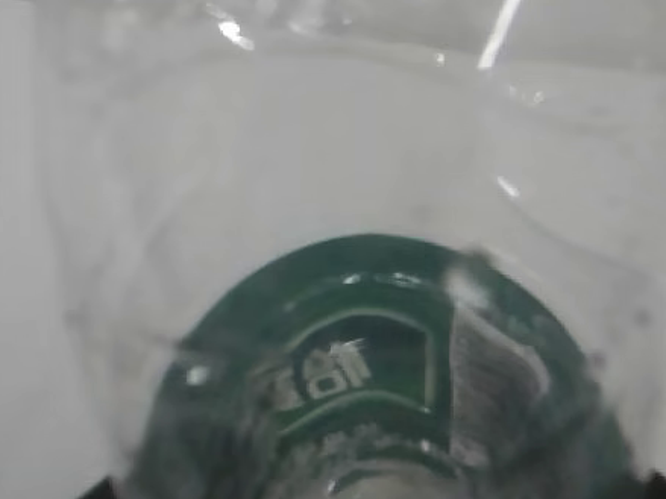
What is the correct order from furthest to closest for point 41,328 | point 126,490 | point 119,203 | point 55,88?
point 55,88
point 119,203
point 41,328
point 126,490

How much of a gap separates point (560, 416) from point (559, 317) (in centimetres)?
11.1

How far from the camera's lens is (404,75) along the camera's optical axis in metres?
0.317

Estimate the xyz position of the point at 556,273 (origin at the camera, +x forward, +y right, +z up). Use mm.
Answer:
(217, 66, -7)

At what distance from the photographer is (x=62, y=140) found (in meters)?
0.271

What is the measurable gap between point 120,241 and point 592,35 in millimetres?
230

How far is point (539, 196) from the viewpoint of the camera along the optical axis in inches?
9.73

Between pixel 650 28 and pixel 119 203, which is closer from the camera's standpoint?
pixel 119 203

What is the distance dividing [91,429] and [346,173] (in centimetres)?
12.9

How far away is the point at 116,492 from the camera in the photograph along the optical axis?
8.4cm

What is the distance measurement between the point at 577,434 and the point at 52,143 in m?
0.226

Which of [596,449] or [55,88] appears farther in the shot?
[55,88]

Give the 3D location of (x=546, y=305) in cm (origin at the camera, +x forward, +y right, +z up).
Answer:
(20.8, 6.0, -1.6)

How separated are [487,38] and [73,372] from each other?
0.242m

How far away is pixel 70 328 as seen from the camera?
20.1 centimetres

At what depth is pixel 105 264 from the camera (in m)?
0.225

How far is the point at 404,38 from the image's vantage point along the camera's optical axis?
0.343 m

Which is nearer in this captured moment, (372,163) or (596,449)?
(596,449)

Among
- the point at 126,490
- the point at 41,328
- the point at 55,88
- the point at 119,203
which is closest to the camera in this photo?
the point at 126,490

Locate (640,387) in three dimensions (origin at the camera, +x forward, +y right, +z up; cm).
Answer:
(18.3, 7.7, -3.4)

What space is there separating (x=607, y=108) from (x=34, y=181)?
0.215 metres

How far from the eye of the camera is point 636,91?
30.4 centimetres

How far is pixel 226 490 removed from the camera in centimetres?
9.7
